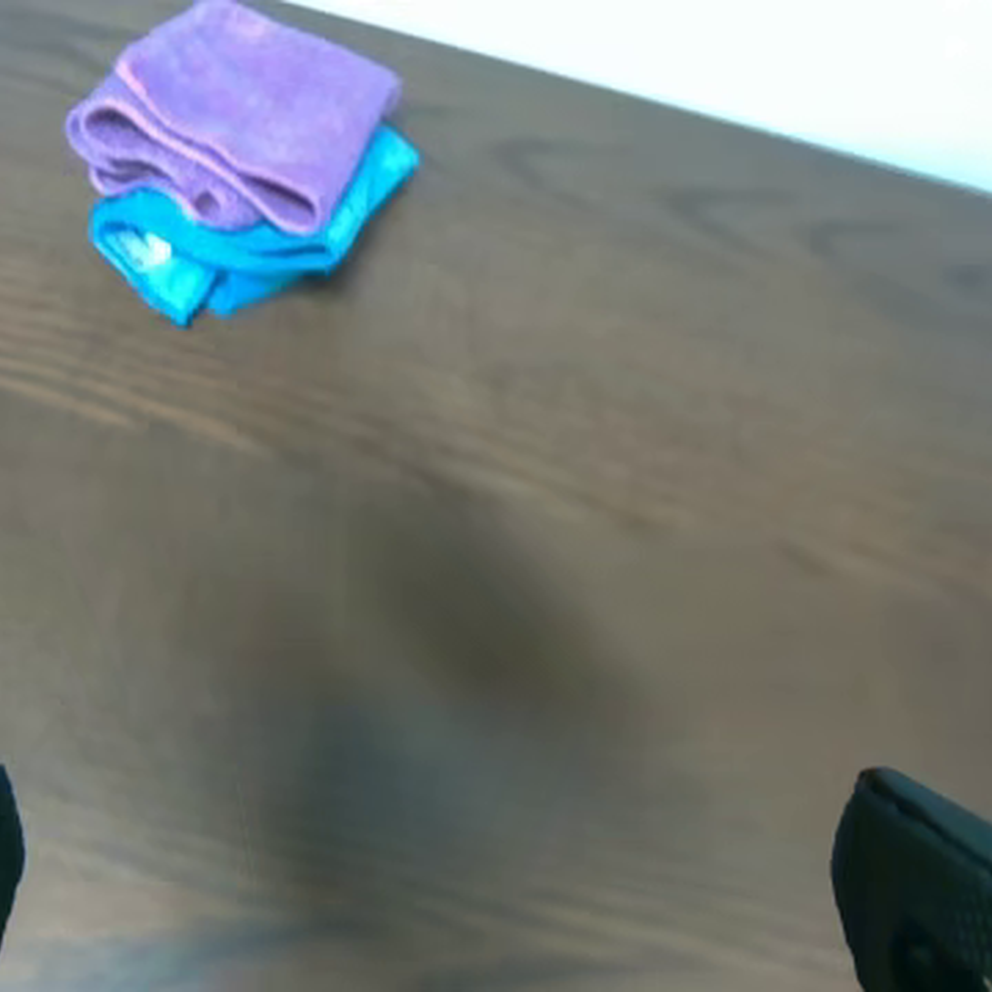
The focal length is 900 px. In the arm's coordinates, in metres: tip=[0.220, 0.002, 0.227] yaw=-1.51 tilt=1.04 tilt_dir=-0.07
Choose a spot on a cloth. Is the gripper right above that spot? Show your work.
Cloth: pixel (232, 114)
Where the gripper would land: (257, 983)
Offset right in the image ~ -0.053 m
Offset up in the image ~ 0.334 m
Image right, in the arm's axes = (cos(yaw), sin(yaw)) = (cos(-1.51), sin(-1.51)) = (0.061, -0.998)
Image up, in the arm's axes = (-sin(yaw), cos(yaw)) = (0.998, 0.061)
Move = offset right * image right + offset up * image up = -0.053 * (0.061, -0.998) + 0.334 * (0.998, 0.061) = (0.330, 0.073) m
Goal = tip + move = (0.220, 0.002) + (0.330, 0.073) = (0.550, 0.075) m
Length of the move = sqrt(0.330**2 + 0.073**2) = 0.338 m
Lined up (within 0.02 m)? 0.338 >= 0.02, so no
